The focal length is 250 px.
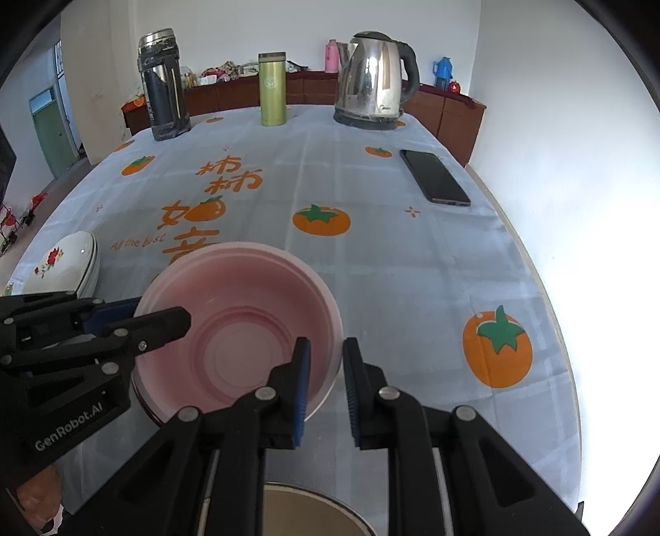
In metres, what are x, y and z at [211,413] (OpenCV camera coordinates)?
(-0.037, 0.044, 0.070)

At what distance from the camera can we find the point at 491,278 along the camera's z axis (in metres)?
0.23

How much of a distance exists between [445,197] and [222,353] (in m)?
0.33

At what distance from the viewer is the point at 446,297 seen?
21.5 cm

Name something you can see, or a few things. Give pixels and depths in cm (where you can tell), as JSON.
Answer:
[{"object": "light blue tablecloth", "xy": [371, 268], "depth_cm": 23.3}, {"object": "steel kettle", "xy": [373, 81], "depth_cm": 41.5}, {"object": "black phone", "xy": [435, 177], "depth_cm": 34.3}, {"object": "brown cabinet", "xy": [454, 116], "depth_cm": 165.8}, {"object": "green flask", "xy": [272, 89], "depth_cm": 42.3}, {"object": "tan dish", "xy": [307, 509]}]

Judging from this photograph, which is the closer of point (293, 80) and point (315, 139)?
point (315, 139)

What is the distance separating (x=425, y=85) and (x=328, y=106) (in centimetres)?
190.9

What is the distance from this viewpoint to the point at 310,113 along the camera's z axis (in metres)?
0.56

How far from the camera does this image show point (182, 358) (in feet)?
0.45

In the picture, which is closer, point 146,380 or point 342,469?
point 146,380

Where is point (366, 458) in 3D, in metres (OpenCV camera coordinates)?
(0.029, 0.116, 0.136)

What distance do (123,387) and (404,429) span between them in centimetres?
9.3

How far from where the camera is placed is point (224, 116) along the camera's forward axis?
1.904ft

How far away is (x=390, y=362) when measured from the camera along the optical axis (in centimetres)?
17.8

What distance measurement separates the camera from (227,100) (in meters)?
1.72

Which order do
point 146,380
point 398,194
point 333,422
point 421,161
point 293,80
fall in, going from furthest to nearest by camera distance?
1. point 293,80
2. point 421,161
3. point 398,194
4. point 333,422
5. point 146,380

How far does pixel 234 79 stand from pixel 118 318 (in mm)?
2474

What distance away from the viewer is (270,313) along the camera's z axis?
0.16 metres
